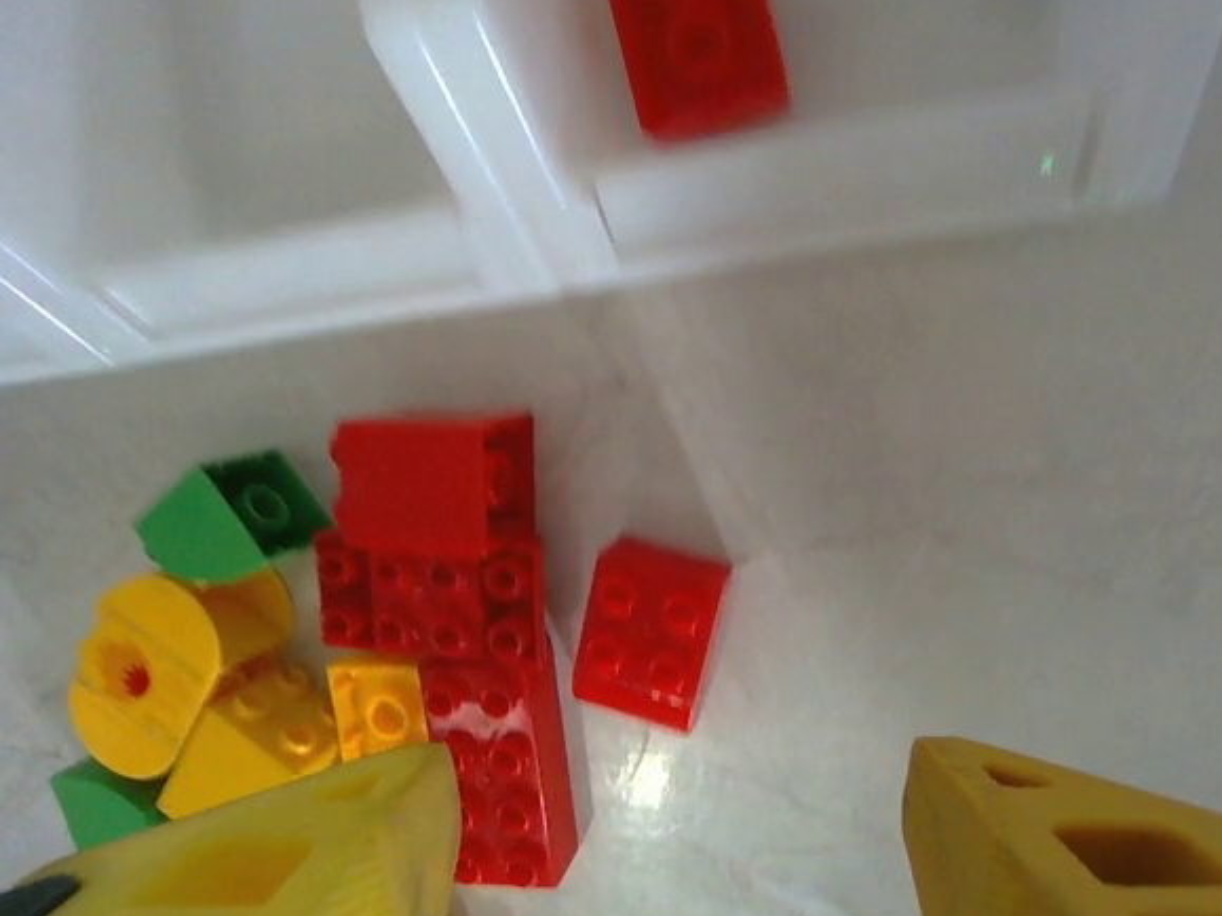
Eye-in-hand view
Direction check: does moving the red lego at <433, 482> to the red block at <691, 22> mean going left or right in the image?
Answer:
right
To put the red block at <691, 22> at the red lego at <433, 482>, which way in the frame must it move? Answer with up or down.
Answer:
down
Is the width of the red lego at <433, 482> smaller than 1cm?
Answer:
no
